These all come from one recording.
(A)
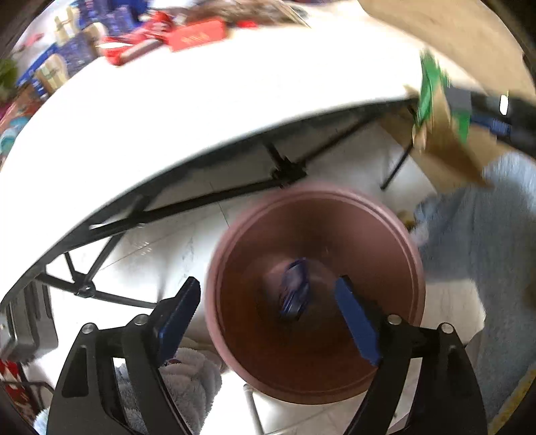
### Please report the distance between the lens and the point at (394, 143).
That's 0.735 metres.

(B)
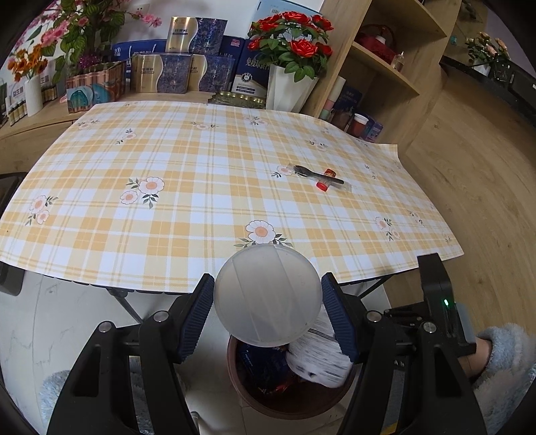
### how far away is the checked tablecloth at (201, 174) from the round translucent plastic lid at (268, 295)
The distance is about 0.252 metres.

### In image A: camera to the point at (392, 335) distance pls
I'd say 0.063 metres.

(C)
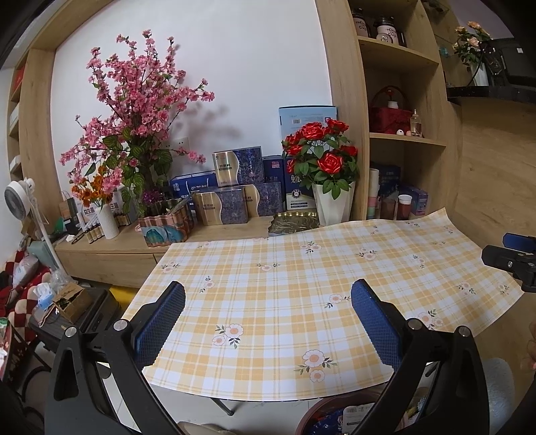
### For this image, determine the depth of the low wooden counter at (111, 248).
Somewhere near 0.860 metres.

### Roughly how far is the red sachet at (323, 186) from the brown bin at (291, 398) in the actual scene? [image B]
I get 0.470 metres.

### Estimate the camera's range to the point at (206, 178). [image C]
Maybe 0.981 metres.

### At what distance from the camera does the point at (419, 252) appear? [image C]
0.530 metres, roughly.

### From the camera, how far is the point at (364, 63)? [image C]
Looks like 0.687 metres.

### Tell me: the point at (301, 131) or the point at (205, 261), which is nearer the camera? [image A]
Should be the point at (301, 131).

